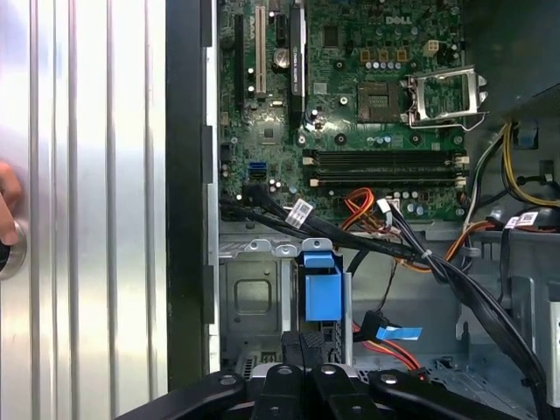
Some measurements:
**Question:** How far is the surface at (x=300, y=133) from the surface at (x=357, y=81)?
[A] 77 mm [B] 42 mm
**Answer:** [A] 77 mm

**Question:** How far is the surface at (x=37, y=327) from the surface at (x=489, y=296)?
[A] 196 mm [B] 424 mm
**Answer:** [B] 424 mm

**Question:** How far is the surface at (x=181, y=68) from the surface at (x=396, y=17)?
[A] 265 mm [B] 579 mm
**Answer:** [A] 265 mm

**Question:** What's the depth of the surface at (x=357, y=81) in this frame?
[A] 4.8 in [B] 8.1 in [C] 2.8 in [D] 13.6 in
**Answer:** [D] 13.6 in

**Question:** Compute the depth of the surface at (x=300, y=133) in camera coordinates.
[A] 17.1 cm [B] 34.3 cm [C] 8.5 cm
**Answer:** [B] 34.3 cm

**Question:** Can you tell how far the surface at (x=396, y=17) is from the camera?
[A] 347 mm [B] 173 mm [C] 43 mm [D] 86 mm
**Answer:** [A] 347 mm

